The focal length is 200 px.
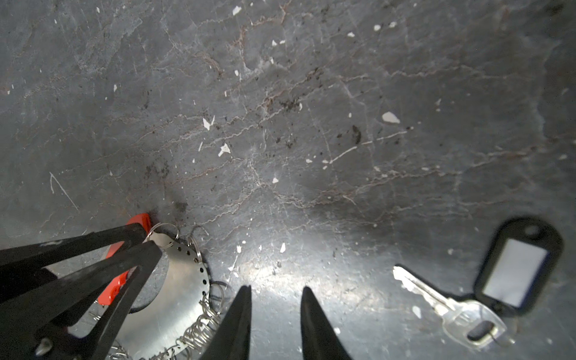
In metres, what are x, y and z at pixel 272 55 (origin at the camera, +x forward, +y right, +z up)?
(0.133, -0.002, 0.077)

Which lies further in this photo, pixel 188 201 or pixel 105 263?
pixel 188 201

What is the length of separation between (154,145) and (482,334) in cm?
25.2

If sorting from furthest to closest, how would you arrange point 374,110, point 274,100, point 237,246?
point 237,246 > point 274,100 > point 374,110

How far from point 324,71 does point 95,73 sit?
224mm

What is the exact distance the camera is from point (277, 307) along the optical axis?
5.89 inches

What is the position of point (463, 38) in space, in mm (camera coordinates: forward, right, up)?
(99, 92, 65)

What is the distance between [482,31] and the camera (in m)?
0.096

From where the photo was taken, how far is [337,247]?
130 millimetres

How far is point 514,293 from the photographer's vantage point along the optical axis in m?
0.100

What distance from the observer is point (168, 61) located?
16.5 centimetres

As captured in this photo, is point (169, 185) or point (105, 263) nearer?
point (105, 263)

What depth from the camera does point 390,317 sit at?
0.400 feet

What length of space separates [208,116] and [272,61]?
6.2cm

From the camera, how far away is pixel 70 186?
0.767ft

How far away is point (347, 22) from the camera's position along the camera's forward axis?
0.116 m

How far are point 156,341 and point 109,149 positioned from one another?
187 millimetres

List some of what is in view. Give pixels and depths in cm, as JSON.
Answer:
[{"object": "keys", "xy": [442, 304], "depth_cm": 11.2}]
